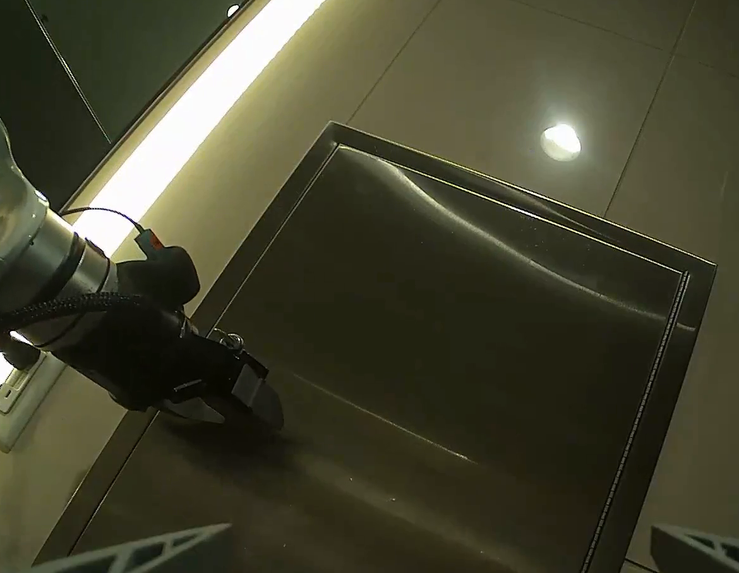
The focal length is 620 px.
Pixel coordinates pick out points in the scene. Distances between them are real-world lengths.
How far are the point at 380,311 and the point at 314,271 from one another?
7.8 centimetres

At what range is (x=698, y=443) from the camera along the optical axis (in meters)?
0.484

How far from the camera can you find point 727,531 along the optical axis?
44.4 cm

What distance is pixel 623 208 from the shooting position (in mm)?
616

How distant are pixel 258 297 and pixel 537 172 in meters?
0.316

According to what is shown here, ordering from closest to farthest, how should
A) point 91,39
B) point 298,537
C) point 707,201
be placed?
point 298,537 → point 707,201 → point 91,39

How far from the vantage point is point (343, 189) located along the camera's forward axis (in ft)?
2.138

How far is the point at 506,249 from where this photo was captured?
596mm

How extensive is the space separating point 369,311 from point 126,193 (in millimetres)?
302

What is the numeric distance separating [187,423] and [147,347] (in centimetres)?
13.8

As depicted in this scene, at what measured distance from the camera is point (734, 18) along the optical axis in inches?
29.89

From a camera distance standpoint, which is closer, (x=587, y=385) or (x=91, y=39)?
(x=587, y=385)

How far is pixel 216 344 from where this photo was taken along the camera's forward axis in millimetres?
443

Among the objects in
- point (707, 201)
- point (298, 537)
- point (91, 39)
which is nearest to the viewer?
point (298, 537)

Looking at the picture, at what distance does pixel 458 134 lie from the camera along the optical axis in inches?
26.93

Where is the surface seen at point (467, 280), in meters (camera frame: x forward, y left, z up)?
(0.582, -0.090, 0.008)

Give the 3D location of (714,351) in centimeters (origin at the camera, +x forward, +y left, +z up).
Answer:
(52.6, -31.6, -5.5)

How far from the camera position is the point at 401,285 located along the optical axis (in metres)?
0.586

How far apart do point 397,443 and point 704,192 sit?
1.383 feet

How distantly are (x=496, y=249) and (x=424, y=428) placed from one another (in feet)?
0.636

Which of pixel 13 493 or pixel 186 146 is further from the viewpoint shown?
pixel 186 146

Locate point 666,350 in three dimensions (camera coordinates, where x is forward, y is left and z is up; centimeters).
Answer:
(52.7, -26.8, -5.4)

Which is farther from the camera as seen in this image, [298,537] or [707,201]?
[707,201]
